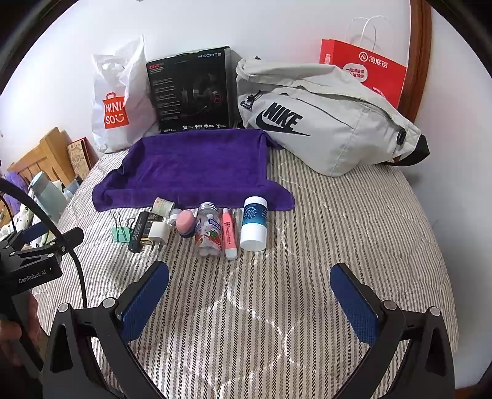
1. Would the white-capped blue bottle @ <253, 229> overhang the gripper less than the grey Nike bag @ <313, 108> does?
yes
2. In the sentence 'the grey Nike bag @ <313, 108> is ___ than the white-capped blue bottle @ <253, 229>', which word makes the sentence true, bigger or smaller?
bigger
